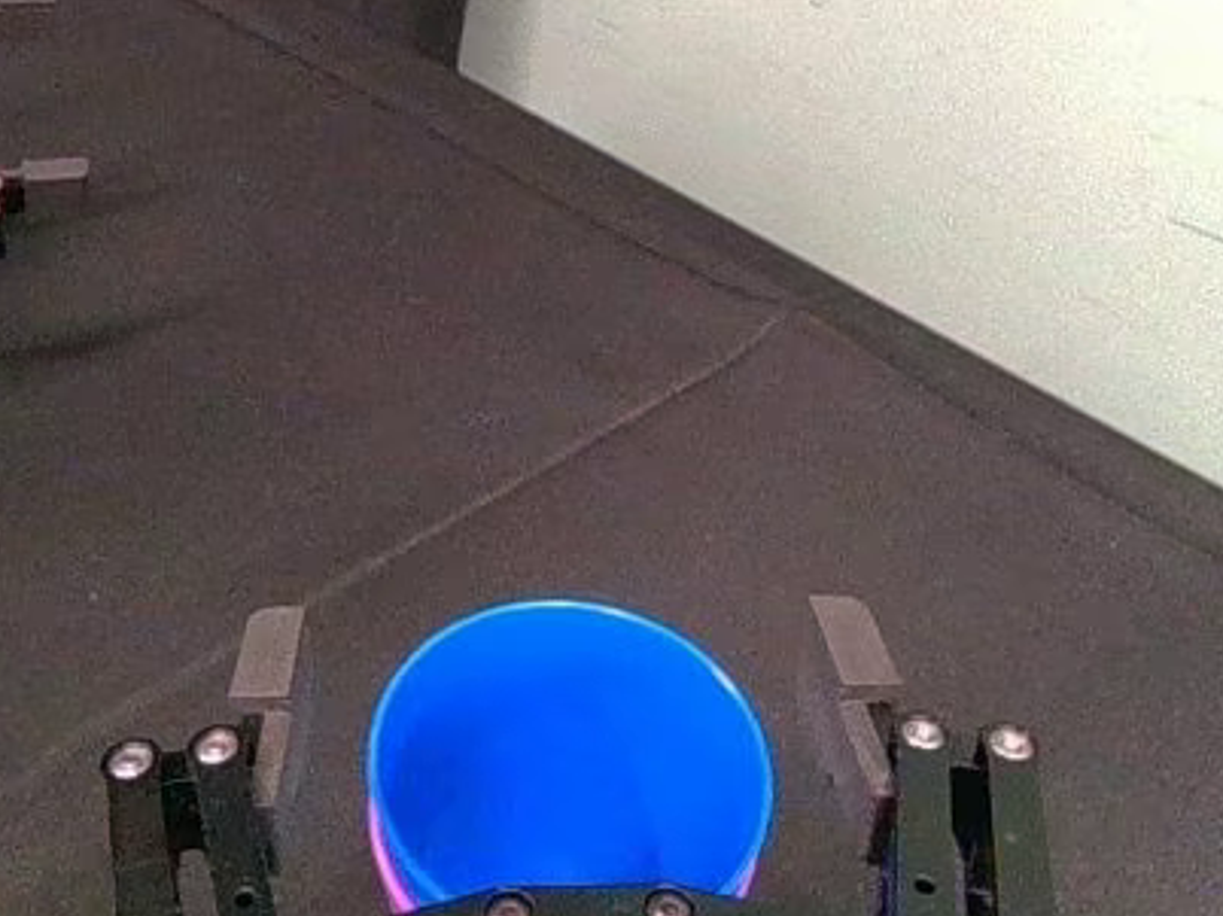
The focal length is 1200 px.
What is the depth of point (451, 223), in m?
0.501
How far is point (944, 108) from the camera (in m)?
0.709
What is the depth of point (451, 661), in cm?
21.4
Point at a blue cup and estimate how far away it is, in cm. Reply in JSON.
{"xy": [567, 753], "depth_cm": 22.8}
